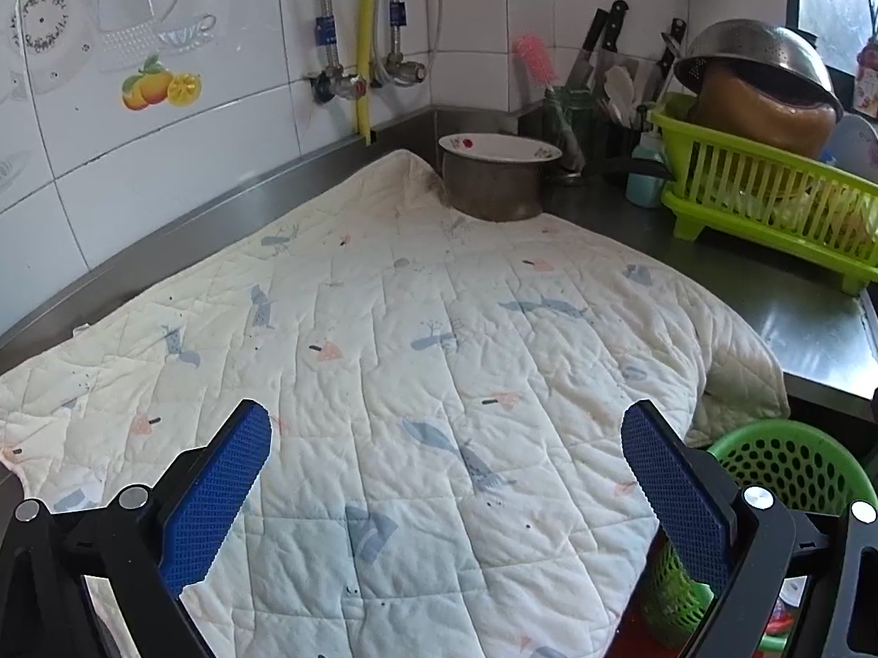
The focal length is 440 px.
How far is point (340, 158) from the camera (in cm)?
61.3
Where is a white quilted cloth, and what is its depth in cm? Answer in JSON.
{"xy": [432, 554], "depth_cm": 25.1}
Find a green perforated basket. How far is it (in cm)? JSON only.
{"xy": [795, 461], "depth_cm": 36.8}
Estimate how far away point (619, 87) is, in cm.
71.1
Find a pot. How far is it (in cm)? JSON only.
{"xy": [491, 173], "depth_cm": 58.4}
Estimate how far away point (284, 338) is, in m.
0.436
